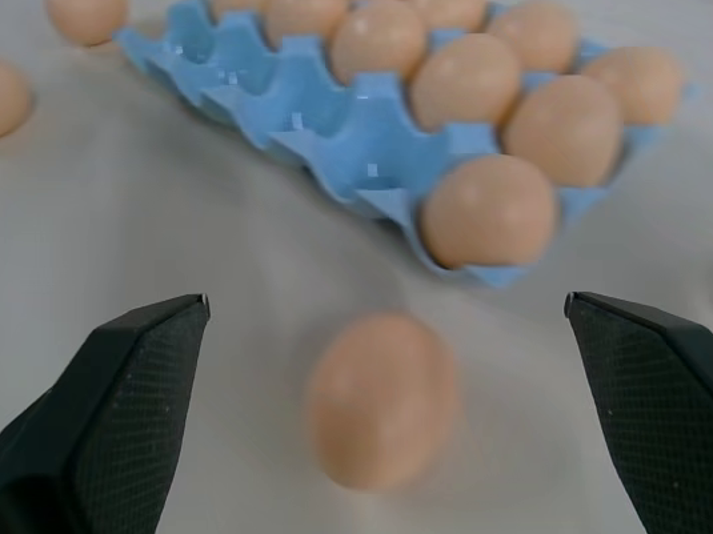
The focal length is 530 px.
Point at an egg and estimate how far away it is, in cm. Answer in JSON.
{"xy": [381, 394], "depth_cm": 12.9}
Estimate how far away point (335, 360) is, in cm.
14.2
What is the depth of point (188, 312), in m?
0.092
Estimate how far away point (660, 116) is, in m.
0.206
